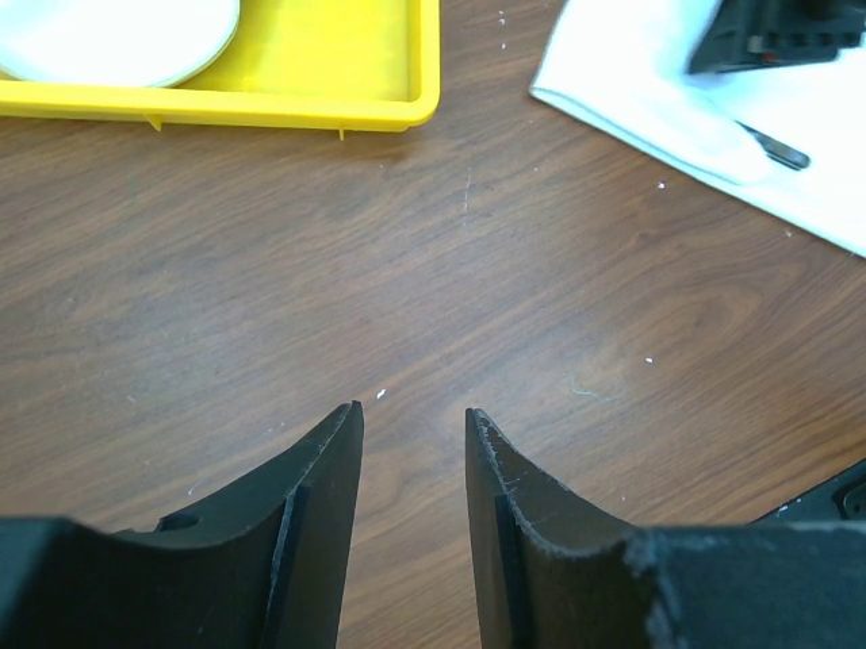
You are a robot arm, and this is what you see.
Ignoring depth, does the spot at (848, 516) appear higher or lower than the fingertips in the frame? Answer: The spot at (848, 516) is lower in the frame.
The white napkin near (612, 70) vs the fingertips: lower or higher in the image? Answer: In the image, the white napkin near (612, 70) appears higher than the fingertips.
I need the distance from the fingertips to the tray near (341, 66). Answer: The tray near (341, 66) is 12.9 inches away.
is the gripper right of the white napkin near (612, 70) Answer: no
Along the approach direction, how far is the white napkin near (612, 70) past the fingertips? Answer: Still 13.6 inches.
